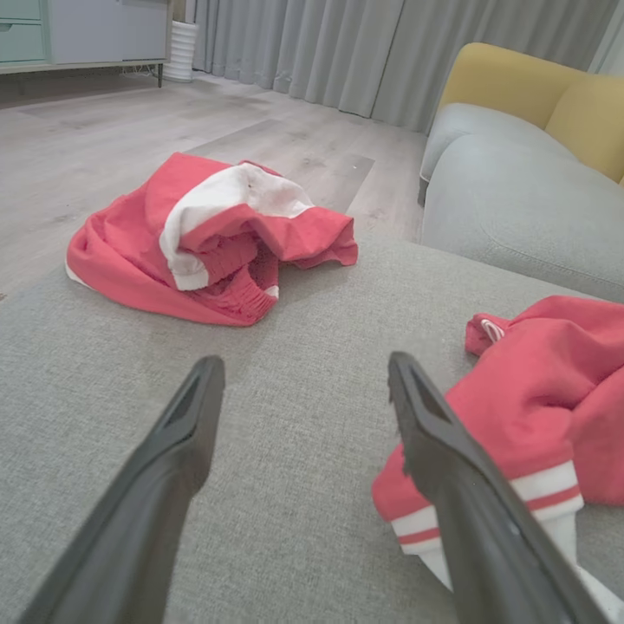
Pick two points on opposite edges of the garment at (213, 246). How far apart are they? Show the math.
Actual size ~ 9.8 cm
Edges: (197, 320), (231, 165)
Size in pixels = sqrt((231 - 197)**2 + (320 - 165)**2) = 159 px
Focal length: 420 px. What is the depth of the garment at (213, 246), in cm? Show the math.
Distance from the camera = focal length * actual size / size in pixels = 420 * 9.8 / 159 = 25.9 cm
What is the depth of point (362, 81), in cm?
347.5
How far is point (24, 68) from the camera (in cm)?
174.7
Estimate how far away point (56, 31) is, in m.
1.833
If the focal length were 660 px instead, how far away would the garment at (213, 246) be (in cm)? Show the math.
Distance from the camera = focal length * actual size / size in pixels = 660 * 9.8 / 159 = 40.7 cm
